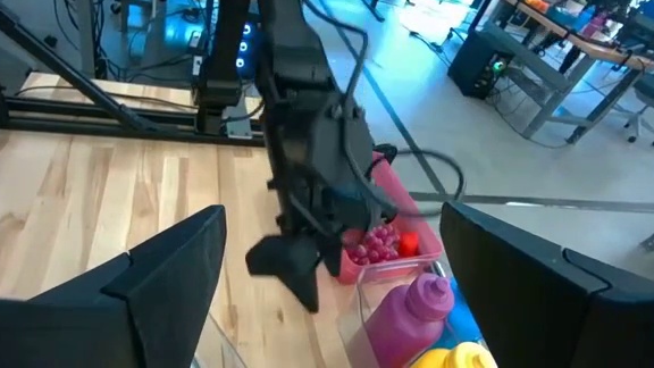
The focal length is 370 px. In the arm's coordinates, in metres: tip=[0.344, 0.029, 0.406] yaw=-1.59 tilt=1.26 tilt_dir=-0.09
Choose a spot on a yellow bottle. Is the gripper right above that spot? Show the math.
Yellow bottle: at (469, 350)
Going straight down, the gripper lands: below the picture
Error right in the picture ≈ 0.205 m
Error up in the picture ≈ 0.088 m
Picture right, in the arm's axes = (cos(yaw), sin(yaw)) = (cos(-1.59), sin(-1.59)) = (-0.019, -1.000)
Picture up, in the arm's axes = (-sin(yaw), cos(yaw)) = (1.000, -0.019)
Move = error right × picture right + error up × picture up = 0.205 × (-0.019, -1.000) + 0.088 × (1.000, -0.019) = (0.084, -0.207) m
New position = tip + move = (0.344, 0.029) + (0.084, -0.207) = (0.428, -0.178) m
Length of the move = √(0.084² + (-0.207)²) = 0.223 m
Lined up (within 0.02 m)? 0.223 ≥ 0.02, so no
